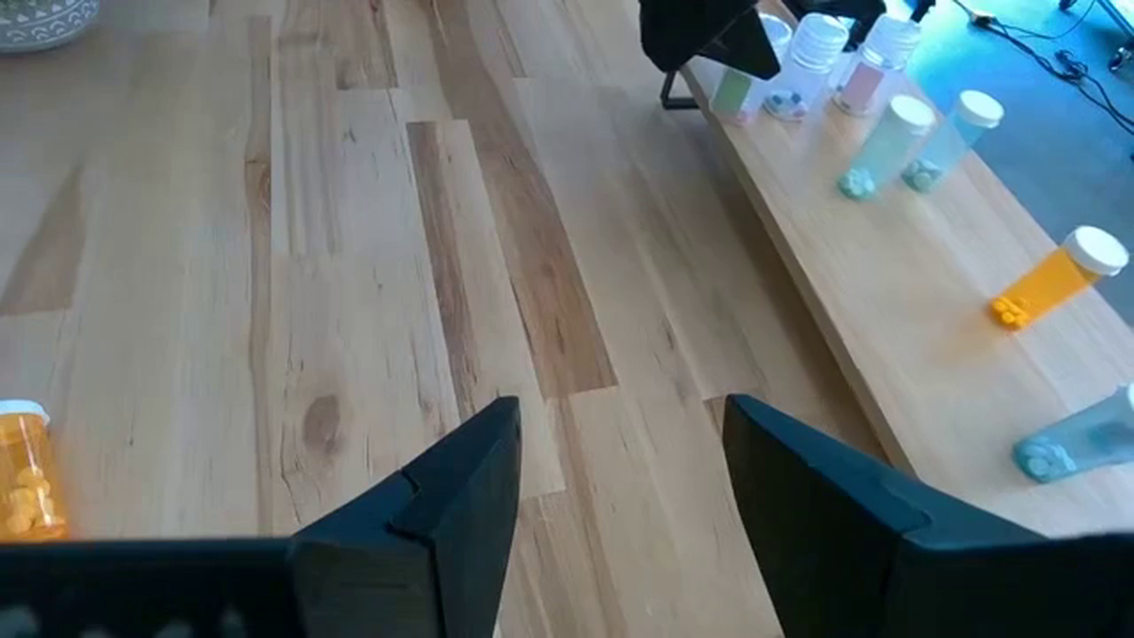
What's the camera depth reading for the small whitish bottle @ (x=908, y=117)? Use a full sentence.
The small whitish bottle @ (x=908, y=117) sits 0.319m from the camera.
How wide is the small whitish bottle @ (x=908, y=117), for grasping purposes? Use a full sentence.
The estimated width of the small whitish bottle @ (x=908, y=117) is 0.026m.
